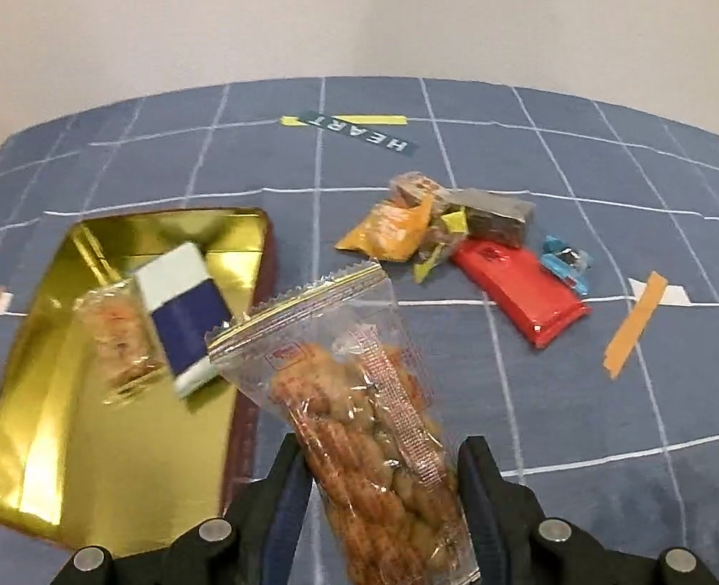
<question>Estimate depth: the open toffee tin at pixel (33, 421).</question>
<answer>24.0 cm.</answer>
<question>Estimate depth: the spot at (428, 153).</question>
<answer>42.4 cm.</answer>
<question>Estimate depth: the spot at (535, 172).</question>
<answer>41.2 cm.</answer>
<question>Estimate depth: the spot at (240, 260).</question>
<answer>33.3 cm.</answer>
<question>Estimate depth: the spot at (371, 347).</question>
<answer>11.6 cm.</answer>
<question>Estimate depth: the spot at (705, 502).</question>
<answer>21.0 cm.</answer>
